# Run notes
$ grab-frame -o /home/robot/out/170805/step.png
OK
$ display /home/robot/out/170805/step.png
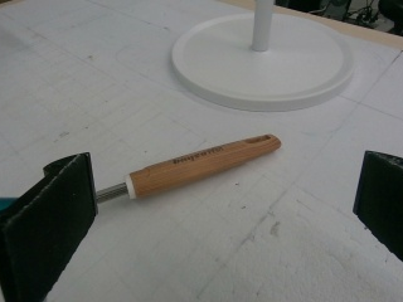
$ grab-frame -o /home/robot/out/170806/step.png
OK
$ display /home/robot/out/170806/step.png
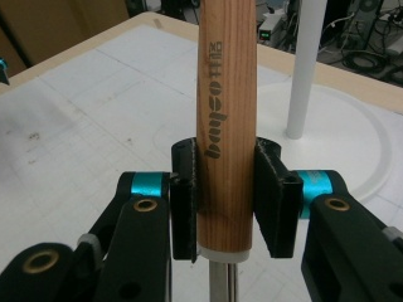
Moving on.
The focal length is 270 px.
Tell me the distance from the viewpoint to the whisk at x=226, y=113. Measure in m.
Around 0.091 m.

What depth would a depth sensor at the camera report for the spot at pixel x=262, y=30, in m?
Around 1.580 m.

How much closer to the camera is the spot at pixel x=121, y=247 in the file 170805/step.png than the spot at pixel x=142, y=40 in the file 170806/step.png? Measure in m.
0.404 m.

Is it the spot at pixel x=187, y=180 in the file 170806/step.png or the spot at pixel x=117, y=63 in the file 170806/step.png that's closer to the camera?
The spot at pixel x=187, y=180 in the file 170806/step.png.

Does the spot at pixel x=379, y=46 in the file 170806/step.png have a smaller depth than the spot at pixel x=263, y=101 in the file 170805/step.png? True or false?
False.

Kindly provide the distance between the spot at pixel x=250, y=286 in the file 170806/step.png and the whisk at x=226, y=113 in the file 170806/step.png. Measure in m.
Around 0.187 m.

